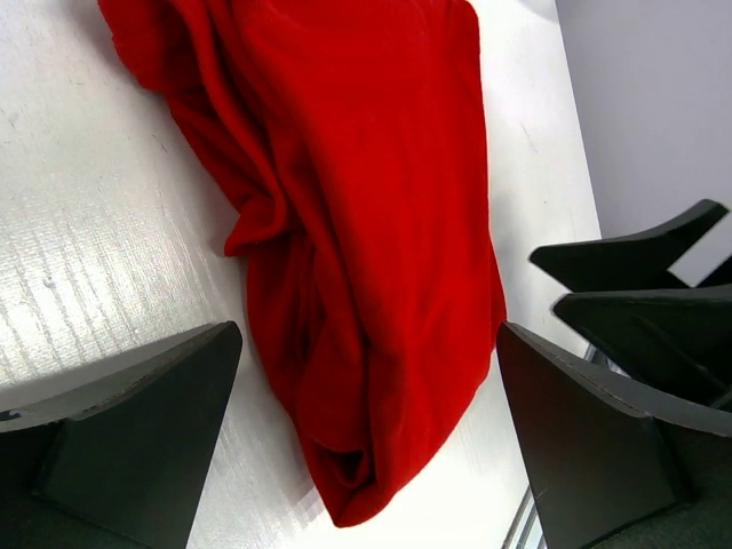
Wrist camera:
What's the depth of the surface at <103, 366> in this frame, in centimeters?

11.7 cm.

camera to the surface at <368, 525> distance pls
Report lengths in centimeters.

19.0 cm.

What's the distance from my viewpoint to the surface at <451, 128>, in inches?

8.4 in.

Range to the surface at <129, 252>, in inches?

4.9 in.

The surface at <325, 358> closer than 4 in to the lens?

No.

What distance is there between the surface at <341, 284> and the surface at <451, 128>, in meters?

0.112 m.

